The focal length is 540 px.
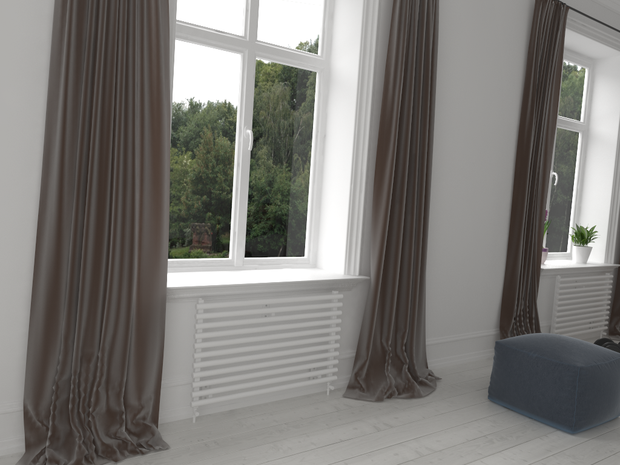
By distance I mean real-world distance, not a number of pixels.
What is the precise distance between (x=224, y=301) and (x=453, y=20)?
236 cm

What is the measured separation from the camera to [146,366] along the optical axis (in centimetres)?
236

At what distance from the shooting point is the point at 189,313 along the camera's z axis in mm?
2634

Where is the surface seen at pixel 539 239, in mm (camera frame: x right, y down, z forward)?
(1784, 54, 4169)

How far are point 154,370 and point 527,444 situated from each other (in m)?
1.82

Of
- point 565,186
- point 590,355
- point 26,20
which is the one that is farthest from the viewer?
point 565,186

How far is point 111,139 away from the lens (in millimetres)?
2219

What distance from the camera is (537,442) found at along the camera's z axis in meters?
2.65

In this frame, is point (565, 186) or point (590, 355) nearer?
point (590, 355)

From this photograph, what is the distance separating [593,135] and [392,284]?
3215 mm

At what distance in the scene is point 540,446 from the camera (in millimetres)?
2610

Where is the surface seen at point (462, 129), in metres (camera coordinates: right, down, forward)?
(1.04, -0.70, 3.67)

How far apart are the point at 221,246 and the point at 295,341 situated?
694 mm

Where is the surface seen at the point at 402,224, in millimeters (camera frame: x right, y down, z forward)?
(547, -45, 3180)

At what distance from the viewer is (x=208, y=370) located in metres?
2.61

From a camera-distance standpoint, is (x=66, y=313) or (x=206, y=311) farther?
(x=206, y=311)

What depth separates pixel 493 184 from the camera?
12.9ft

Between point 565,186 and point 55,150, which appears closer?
point 55,150

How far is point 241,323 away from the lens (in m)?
2.68

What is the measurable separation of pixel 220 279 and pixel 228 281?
76 millimetres

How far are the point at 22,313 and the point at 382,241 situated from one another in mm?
1868

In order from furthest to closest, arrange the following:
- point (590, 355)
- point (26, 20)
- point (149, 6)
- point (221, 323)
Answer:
1. point (590, 355)
2. point (221, 323)
3. point (149, 6)
4. point (26, 20)

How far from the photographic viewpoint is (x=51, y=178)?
216 cm
